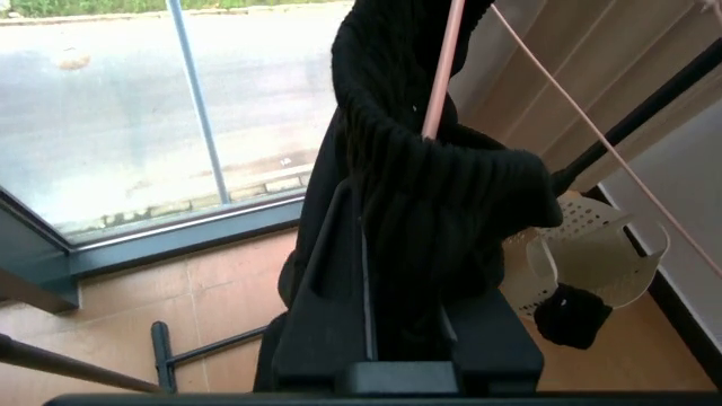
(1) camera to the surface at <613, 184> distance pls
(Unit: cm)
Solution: About 152.9 cm from the camera.
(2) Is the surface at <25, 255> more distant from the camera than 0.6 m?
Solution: yes
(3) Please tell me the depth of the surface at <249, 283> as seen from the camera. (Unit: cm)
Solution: Somewhere near 118.6 cm.
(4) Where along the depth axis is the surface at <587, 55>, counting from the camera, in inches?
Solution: Approximately 28.3 in.
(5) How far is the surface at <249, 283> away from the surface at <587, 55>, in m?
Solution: Around 1.070 m.
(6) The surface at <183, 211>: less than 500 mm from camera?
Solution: no
